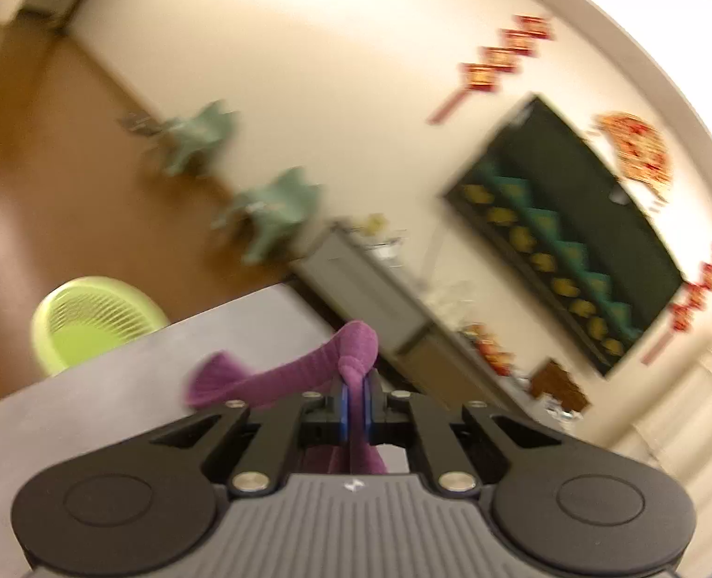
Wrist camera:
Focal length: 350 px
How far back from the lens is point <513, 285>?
From the viewpoint of this photo, point <513, 285> is 5.7 feet away.
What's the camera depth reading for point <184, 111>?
The estimated depth of point <184, 111> from the camera is 6.8 feet.
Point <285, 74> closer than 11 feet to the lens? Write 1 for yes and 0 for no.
1
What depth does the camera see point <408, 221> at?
The camera is separated from point <408, 221> by 6.0 feet.
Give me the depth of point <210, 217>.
As far as I can tell, point <210, 217> is 6.0 feet from the camera.
